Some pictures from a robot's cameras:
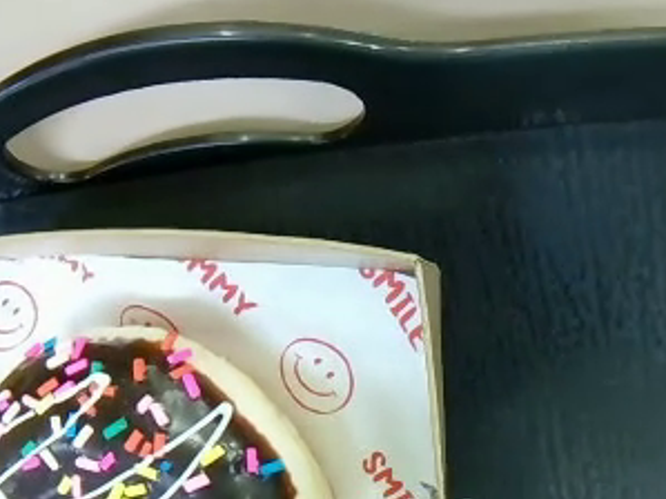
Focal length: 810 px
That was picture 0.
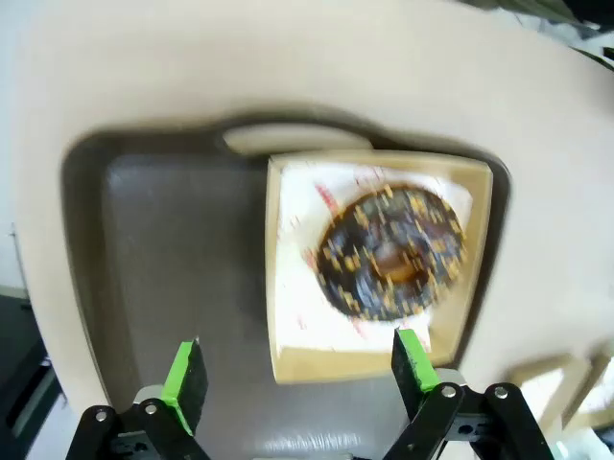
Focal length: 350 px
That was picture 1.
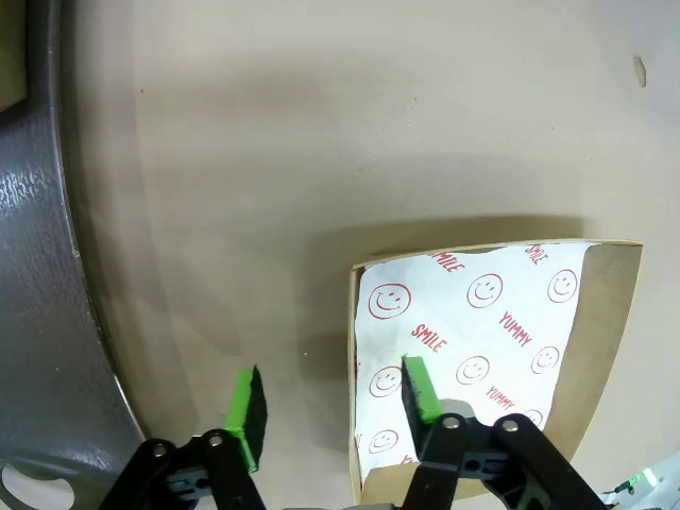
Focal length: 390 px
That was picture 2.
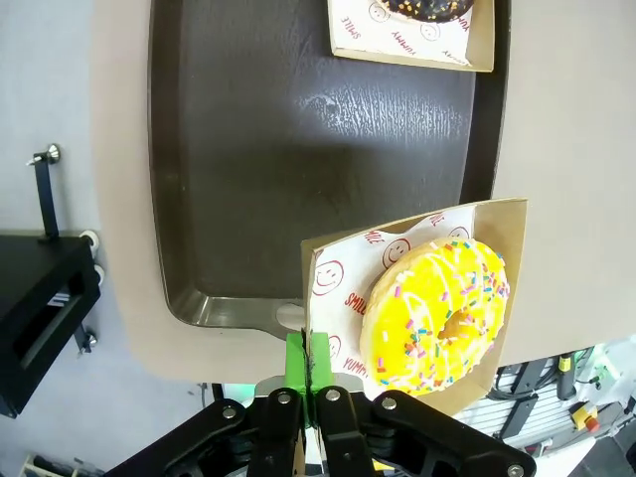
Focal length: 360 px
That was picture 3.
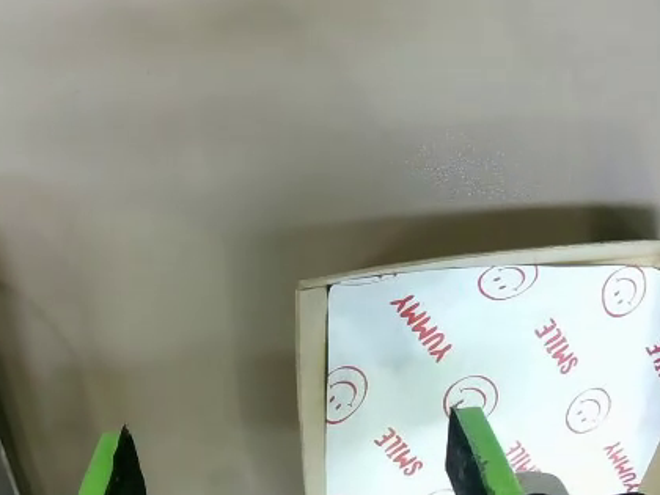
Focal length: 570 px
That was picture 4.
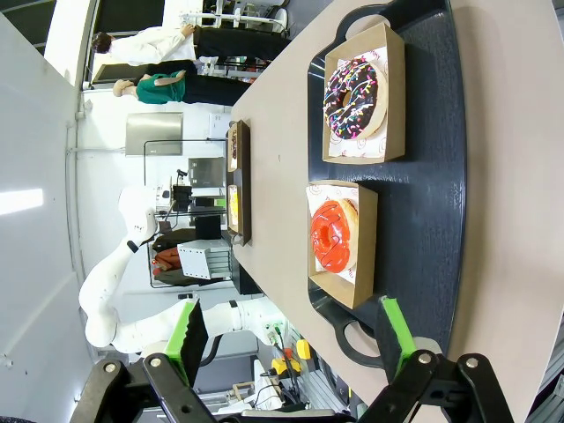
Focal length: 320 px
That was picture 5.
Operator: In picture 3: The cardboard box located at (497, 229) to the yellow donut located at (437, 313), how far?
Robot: Around 2.5 in.
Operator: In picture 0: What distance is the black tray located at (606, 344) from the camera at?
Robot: Roughly 7.1 in from the viewpoint.
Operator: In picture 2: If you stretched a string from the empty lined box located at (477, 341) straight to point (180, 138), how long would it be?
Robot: Straight line: 6.3 in.
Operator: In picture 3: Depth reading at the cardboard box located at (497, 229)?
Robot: It's 7.0 in away.
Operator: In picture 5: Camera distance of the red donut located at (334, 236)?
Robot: Maybe 15.2 in.
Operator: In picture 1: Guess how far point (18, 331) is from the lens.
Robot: That's 33.4 in.
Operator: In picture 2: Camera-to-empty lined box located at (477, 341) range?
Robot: Approximately 6.9 in.
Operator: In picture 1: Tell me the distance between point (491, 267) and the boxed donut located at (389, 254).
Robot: Somewhere around 3.5 in.
